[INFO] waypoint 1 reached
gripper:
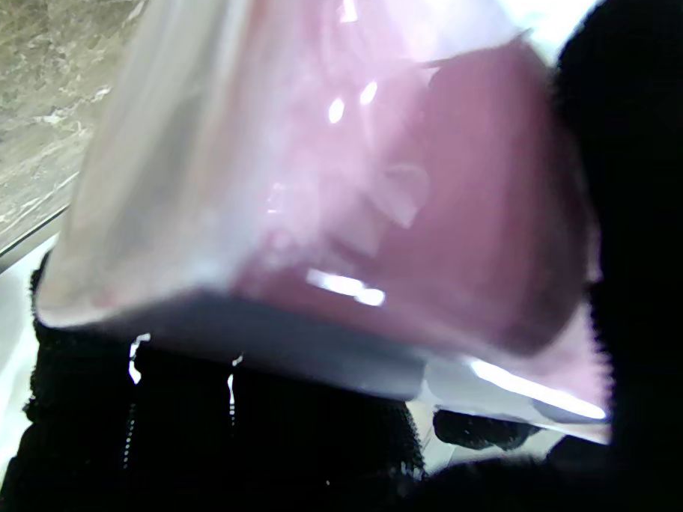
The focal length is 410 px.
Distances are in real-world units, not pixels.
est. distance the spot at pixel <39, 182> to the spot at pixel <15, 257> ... 19.7 cm
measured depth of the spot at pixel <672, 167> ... 6.4 cm
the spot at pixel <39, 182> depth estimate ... 32.5 cm
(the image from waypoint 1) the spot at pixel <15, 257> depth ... 45.1 cm
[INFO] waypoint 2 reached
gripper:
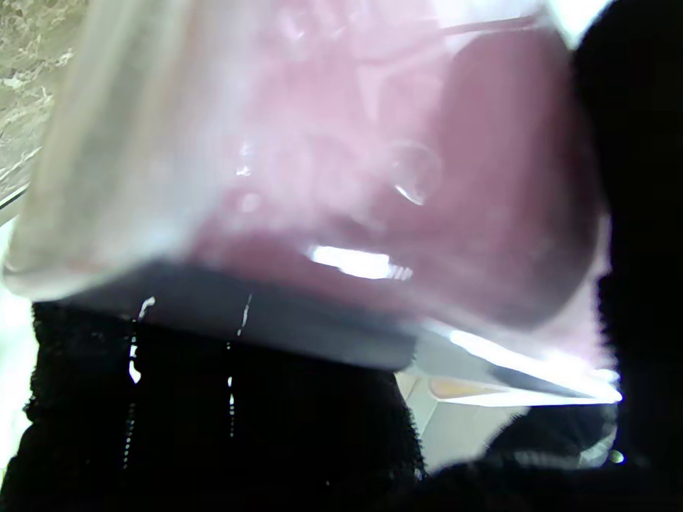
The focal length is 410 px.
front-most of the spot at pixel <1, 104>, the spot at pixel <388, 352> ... the spot at pixel <388, 352>
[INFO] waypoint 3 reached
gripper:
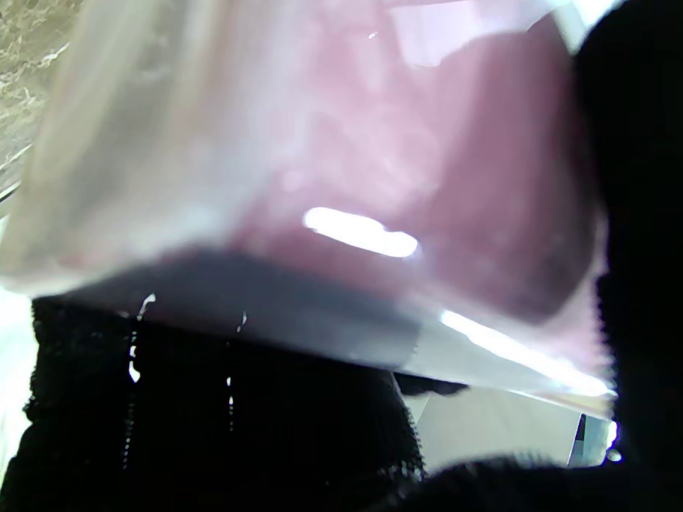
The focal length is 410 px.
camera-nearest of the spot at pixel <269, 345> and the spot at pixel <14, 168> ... the spot at pixel <269, 345>
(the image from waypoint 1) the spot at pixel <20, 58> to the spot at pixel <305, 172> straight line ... 21.3 cm
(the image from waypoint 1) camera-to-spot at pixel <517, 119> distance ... 8.8 cm
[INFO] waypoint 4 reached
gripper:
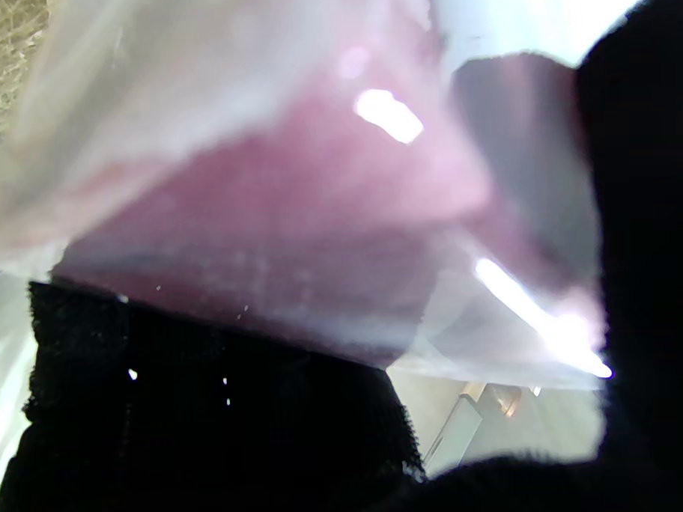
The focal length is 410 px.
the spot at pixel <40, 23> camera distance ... 15.7 cm
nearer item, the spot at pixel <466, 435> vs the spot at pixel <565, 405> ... the spot at pixel <466, 435>
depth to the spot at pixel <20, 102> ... 18.8 cm
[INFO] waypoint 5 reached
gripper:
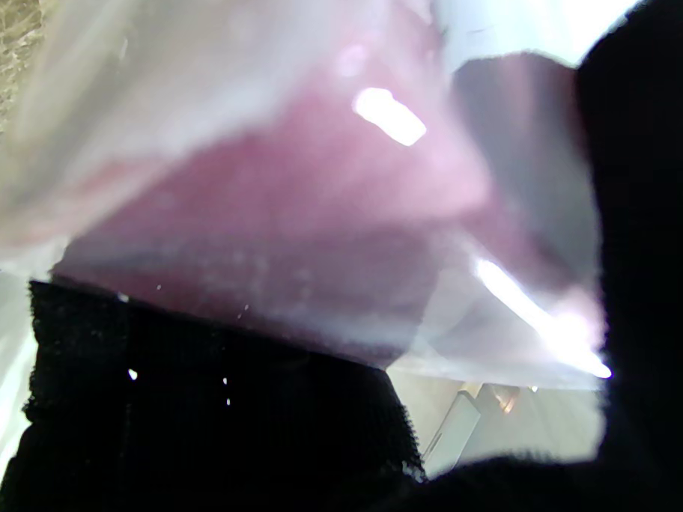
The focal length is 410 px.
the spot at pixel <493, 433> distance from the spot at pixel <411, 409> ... 18.5 cm
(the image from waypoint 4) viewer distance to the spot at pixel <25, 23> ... 15.2 cm
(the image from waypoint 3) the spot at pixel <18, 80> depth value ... 24.3 cm
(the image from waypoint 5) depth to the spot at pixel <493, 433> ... 75.1 cm
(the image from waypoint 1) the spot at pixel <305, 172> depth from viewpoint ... 7.9 cm
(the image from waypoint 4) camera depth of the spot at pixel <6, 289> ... 43.1 cm
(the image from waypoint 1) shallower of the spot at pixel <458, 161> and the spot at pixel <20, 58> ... the spot at pixel <458, 161>
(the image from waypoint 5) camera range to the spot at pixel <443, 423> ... 69.5 cm
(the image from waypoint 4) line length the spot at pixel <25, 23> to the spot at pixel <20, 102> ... 5.3 cm
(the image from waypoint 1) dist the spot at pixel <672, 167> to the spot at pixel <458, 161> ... 3.3 cm
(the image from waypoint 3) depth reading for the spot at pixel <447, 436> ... 75.6 cm
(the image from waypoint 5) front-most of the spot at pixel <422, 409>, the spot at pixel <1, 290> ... the spot at pixel <1, 290>
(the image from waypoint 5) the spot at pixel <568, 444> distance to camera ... 87.0 cm
